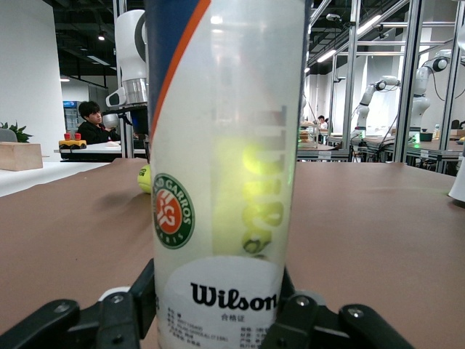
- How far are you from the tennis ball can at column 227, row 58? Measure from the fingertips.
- 12.7 cm.
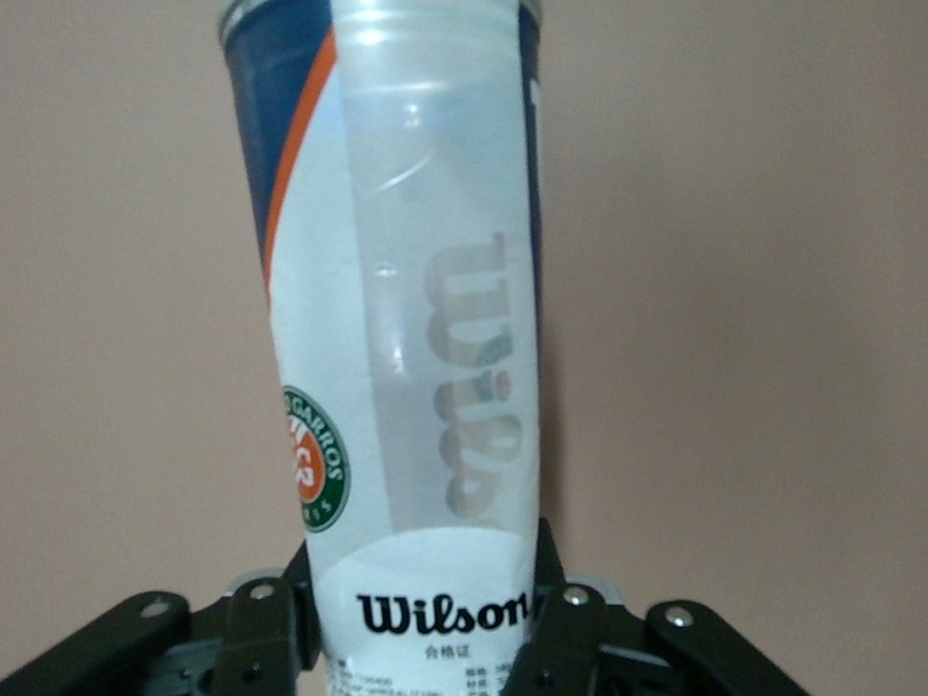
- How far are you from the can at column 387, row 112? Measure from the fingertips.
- 12.5 cm.
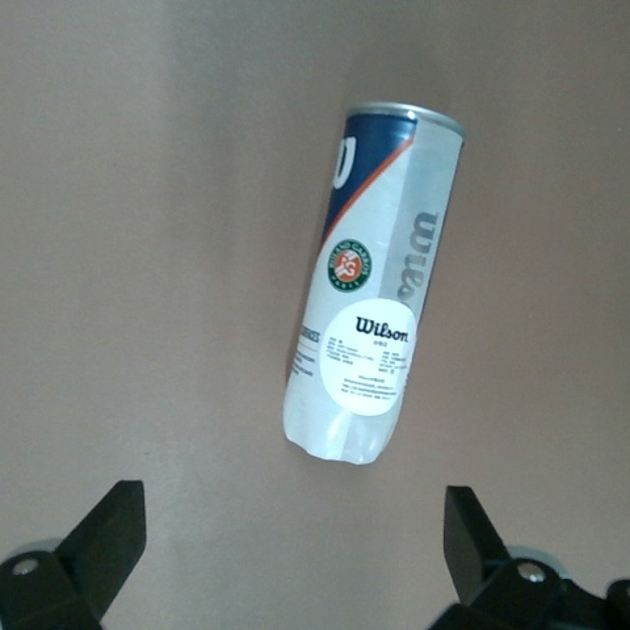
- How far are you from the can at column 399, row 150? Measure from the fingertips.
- 20.3 cm.
